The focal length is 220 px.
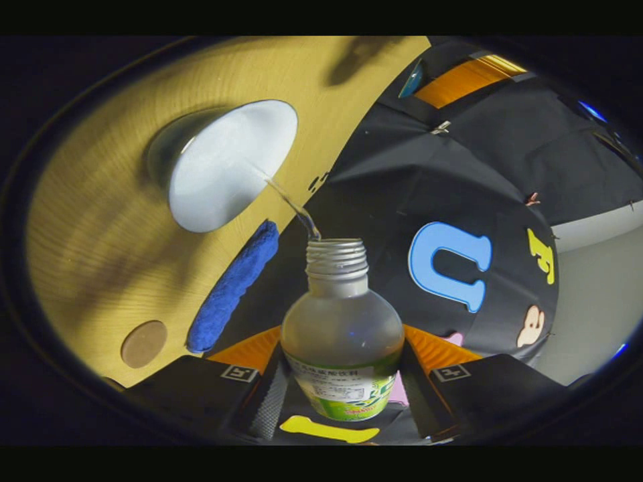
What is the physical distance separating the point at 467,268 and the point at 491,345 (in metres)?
0.283

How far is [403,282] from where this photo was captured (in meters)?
0.551

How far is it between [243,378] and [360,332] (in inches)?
2.23

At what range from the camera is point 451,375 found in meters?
0.061

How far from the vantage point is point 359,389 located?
8.7cm

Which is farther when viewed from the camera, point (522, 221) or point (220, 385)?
point (522, 221)

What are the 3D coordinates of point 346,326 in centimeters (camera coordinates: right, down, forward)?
(1.1, 4.3, 9.2)

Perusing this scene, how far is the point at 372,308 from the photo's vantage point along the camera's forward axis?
99 mm

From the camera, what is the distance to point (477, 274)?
1.778ft

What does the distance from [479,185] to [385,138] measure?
359 mm

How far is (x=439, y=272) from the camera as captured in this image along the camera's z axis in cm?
55.8

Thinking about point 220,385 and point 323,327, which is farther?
point 323,327

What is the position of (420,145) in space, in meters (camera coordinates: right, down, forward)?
(0.314, -0.364, 0.608)

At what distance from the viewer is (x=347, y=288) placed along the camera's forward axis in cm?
9.9

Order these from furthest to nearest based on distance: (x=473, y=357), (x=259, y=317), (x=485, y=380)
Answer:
(x=259, y=317) > (x=473, y=357) > (x=485, y=380)

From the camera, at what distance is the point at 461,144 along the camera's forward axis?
1.937ft

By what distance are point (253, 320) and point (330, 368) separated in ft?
1.400
